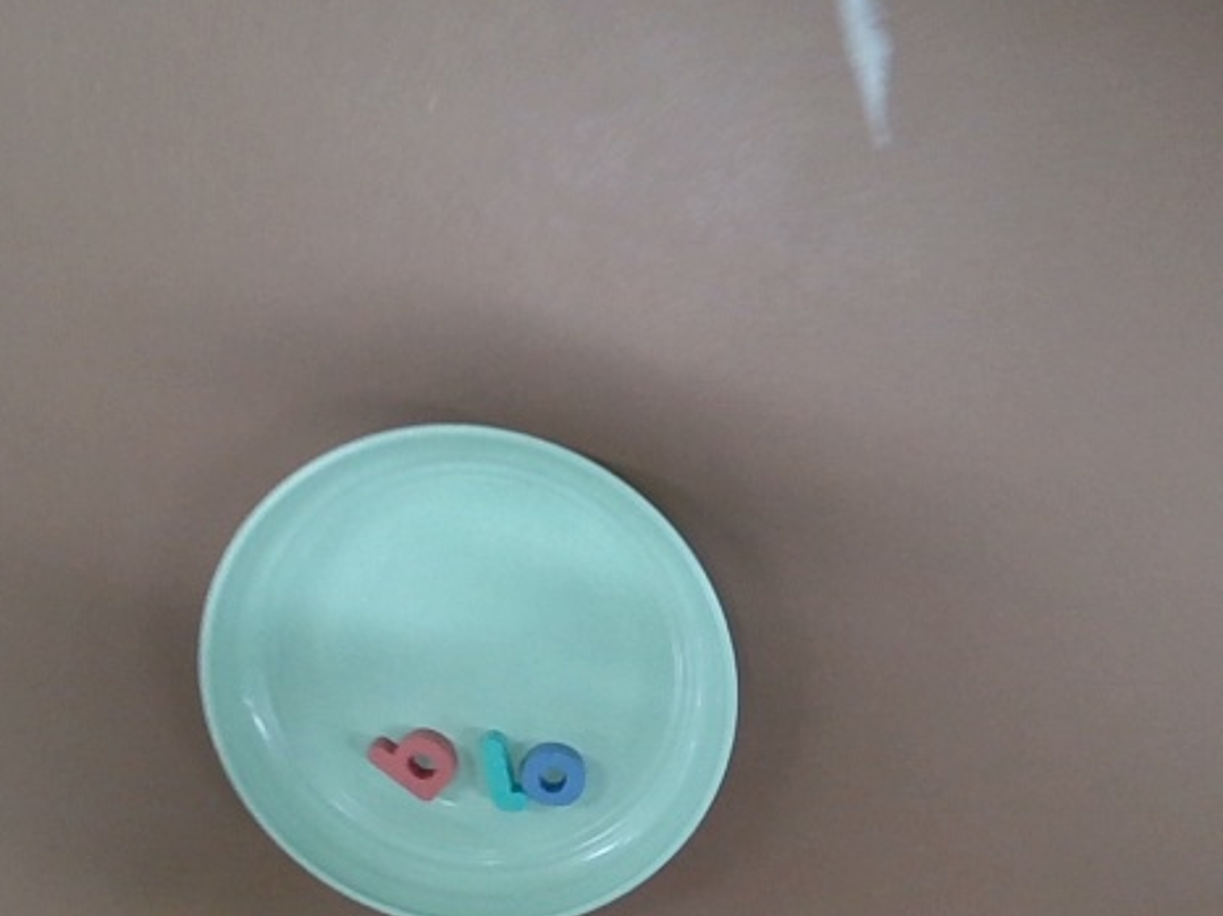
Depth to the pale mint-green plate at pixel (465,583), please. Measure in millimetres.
approximately 379 millimetres

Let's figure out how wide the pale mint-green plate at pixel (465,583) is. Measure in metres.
approximately 0.20 metres

